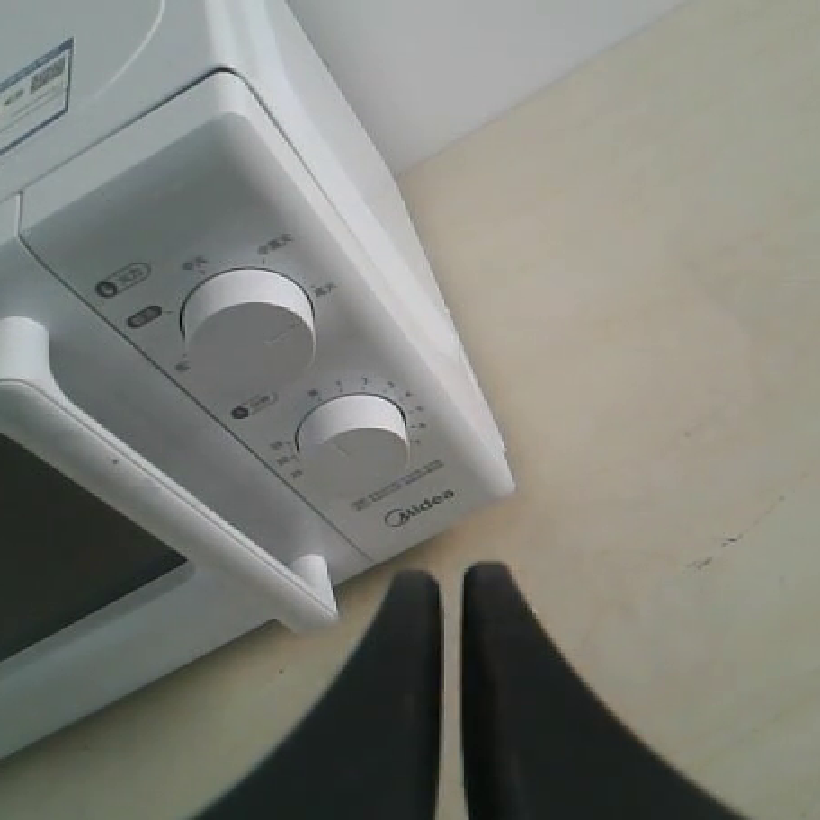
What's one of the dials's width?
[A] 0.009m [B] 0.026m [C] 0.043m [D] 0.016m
[C]
